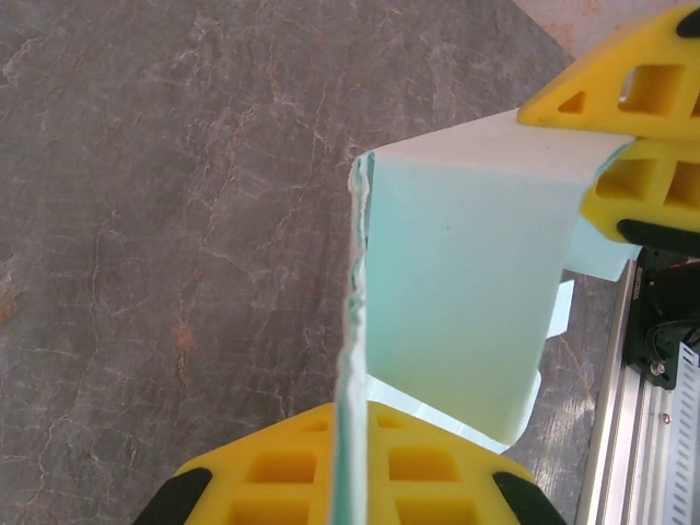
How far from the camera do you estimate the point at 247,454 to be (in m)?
0.069

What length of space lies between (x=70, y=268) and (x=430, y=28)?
0.420 meters

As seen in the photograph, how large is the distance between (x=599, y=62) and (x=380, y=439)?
3.65 inches

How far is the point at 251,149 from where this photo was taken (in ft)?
1.106

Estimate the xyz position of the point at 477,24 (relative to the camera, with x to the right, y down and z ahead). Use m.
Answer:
(0.156, -0.281, 0.502)

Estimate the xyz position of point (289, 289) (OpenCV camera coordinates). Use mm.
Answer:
(-41, 19, 318)

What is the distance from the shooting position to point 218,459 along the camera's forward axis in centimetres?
6.7

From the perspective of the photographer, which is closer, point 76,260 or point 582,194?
point 582,194

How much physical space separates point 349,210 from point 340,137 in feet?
0.226

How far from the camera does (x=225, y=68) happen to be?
0.348 metres

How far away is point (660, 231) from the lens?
100 millimetres

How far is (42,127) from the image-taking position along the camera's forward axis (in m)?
0.280

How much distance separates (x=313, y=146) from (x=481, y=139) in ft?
0.907

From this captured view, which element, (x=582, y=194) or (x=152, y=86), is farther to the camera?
(x=152, y=86)

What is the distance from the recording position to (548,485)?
36.2 cm

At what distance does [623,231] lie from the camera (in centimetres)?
10.4

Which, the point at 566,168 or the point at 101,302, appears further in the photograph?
the point at 101,302

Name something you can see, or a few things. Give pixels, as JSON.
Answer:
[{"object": "paper box", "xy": [461, 295]}]
